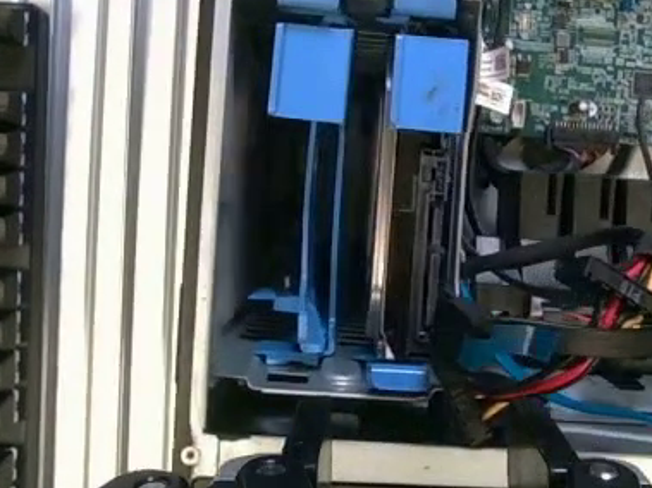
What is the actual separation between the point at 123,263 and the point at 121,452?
0.326 ft

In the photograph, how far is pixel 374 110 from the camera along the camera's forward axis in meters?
0.221

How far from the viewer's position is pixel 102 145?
35.1 cm

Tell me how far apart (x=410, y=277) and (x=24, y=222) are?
0.217 metres

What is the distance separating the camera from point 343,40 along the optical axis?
18.6 centimetres

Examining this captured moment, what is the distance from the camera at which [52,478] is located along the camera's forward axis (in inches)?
14.29

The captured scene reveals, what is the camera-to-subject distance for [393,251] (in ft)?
0.650

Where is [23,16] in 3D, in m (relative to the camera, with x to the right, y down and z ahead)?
(-0.142, -0.107, 0.320)

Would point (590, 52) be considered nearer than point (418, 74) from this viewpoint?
No

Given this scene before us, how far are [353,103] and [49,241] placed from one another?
0.670 feet

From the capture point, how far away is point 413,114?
0.187m

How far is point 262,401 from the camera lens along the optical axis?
0.666 feet

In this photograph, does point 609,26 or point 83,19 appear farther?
point 83,19

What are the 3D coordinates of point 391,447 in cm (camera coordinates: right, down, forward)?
(1.8, 5.6, 18.8)

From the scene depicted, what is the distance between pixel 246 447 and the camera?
0.613ft

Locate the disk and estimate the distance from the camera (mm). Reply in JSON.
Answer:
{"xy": [422, 210], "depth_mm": 195}

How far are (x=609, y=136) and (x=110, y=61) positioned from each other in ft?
0.827

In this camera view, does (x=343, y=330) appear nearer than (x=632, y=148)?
Yes
